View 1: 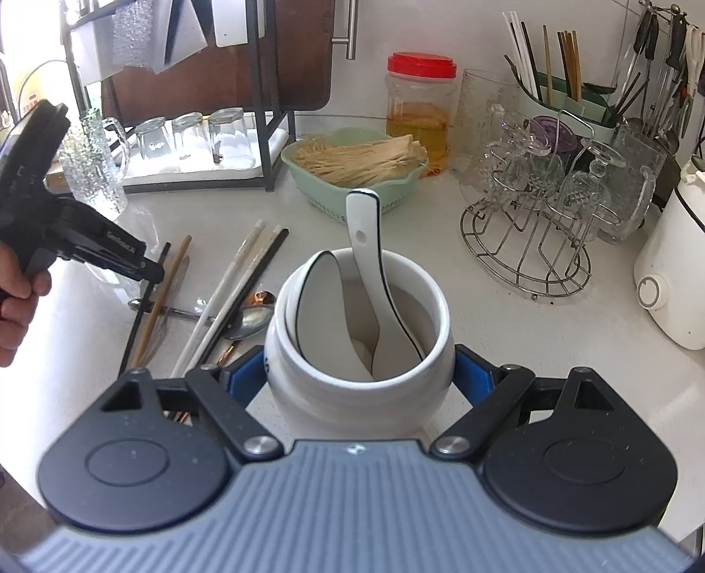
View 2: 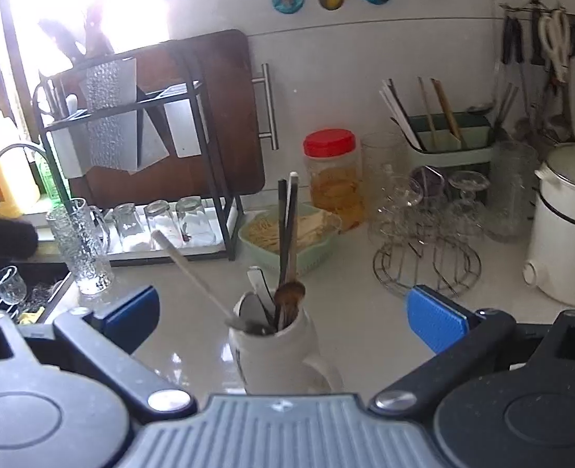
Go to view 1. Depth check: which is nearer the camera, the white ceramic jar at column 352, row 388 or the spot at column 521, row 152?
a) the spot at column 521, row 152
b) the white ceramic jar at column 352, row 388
b)
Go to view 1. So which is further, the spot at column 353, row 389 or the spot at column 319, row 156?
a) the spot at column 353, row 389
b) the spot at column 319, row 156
b)
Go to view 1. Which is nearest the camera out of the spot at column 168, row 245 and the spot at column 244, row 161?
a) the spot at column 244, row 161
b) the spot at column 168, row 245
b)
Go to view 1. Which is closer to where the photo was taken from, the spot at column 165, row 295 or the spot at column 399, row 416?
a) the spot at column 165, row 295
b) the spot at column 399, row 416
b)
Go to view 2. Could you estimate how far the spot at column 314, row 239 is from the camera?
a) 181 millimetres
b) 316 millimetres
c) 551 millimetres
c)
